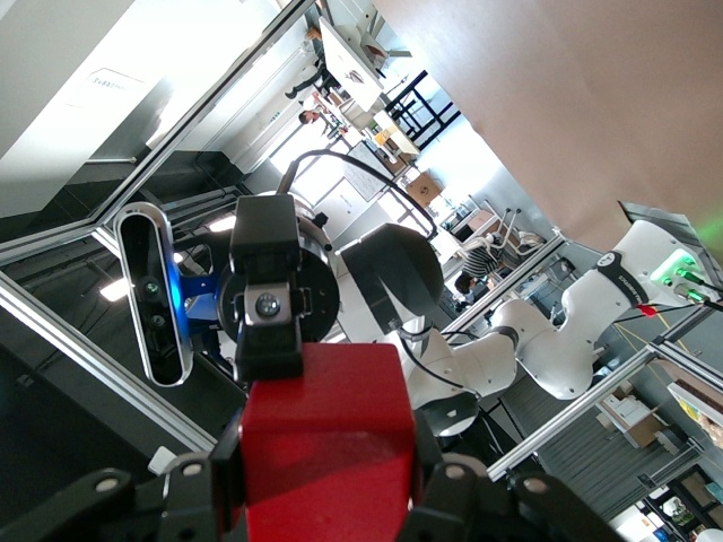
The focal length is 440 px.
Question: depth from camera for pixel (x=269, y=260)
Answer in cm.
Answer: It's 16.2 centimeters away.

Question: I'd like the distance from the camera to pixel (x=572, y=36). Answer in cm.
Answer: Maybe 66.2 centimeters.

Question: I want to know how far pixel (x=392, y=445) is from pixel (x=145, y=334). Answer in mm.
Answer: It's about 220 millimeters.

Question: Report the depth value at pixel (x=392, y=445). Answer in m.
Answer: Depth: 0.115 meters.

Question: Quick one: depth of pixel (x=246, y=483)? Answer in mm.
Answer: About 118 millimeters.

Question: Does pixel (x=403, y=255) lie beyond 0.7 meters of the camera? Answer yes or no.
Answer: No

